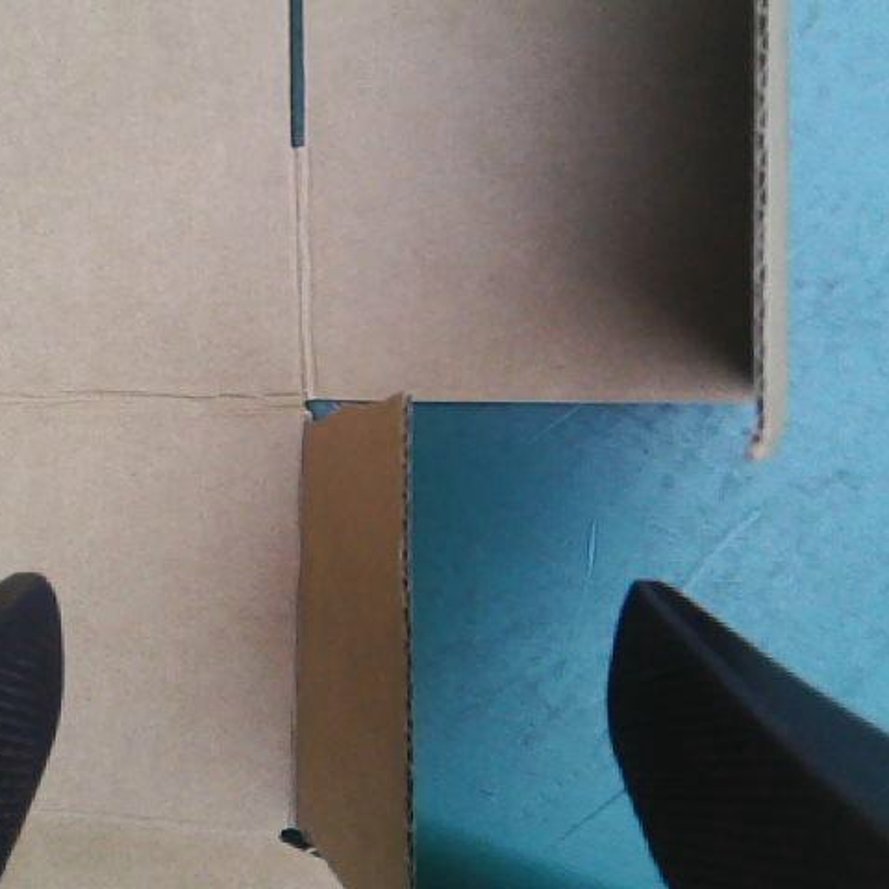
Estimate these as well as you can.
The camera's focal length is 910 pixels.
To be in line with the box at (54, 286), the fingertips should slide 7 cm to the left.
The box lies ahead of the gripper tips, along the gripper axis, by 12 cm.
